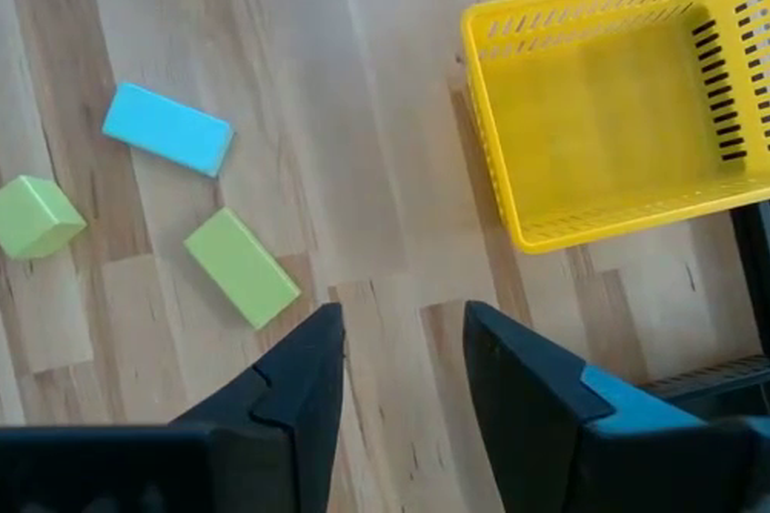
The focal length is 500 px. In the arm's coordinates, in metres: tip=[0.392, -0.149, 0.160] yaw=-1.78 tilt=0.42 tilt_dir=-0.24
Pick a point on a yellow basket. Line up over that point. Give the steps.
Yellow basket: pixel (644, 77)
Spot straight below the gripper: (377, 291)
Offset right in the picture ≈ 0.149 m
Offset up in the picture ≈ 0.120 m
Picture right, in the arm's axes = (cos(yaw), sin(yaw)) = (cos(-1.78), sin(-1.78)) = (-0.208, -0.978)
Picture up, in the arm's axes = (-sin(yaw), cos(yaw)) = (0.978, -0.208)
Move = offset right × picture right + offset up × picture up = 0.149 × (-0.208, -0.978) + 0.120 × (0.978, -0.208) = (0.086, -0.171) m
New position = tip + move = (0.392, -0.149) + (0.086, -0.171) = (0.478, -0.320) m
Distance to move = √(0.086² + (-0.171)²) = 0.191 m
Lined up to begin with (within 0.02 m)? 0.191 ≥ 0.02, so no
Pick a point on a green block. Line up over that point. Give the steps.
Green block: pixel (248, 274)
Spot straight below the gripper: (377, 291)
Offset right in the picture ≈ -0.068 m
Offset up in the picture ≈ 0.009 m
Picture right, in the arm's axes = (cos(yaw), sin(yaw)) = (cos(-1.78), sin(-1.78)) = (-0.208, -0.978)
Picture up, in the arm's axes = (-sin(yaw), cos(yaw)) = (0.978, -0.208)
Move = offset right × picture right + offset up × picture up = -0.068 × (-0.208, -0.978) + 0.009 × (0.978, -0.208) = (0.023, 0.065) m
New position = tip + move = (0.392, -0.149) + (0.023, 0.065) = (0.415, -0.084) m
Distance to move = √(0.023² + 0.065²) = 0.069 m
Lined up to begin with (within 0.02 m)? 0.069 ≥ 0.02, so no
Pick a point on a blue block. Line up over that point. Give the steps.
Blue block: pixel (155, 123)
Spot straight below the gripper: (377, 291)
Offset right in the picture ≈ -0.117 m
Offset up in the picture ≈ 0.087 m
Picture right, in the arm's axes = (cos(yaw), sin(yaw)) = (cos(-1.78), sin(-1.78)) = (-0.208, -0.978)
Picture up, in the arm's axes = (-sin(yaw), cos(yaw)) = (0.978, -0.208)
Move = offset right × picture right + offset up × picture up = -0.117 × (-0.208, -0.978) + 0.087 × (0.978, -0.208) = (0.109, 0.096) m
New position = tip + move = (0.392, -0.149) + (0.109, 0.096) = (0.501, -0.053) m
Distance to move = √(0.109² + 0.096²) = 0.145 m
Lined up to begin with (within 0.02 m)? 0.145 ≥ 0.02, so no
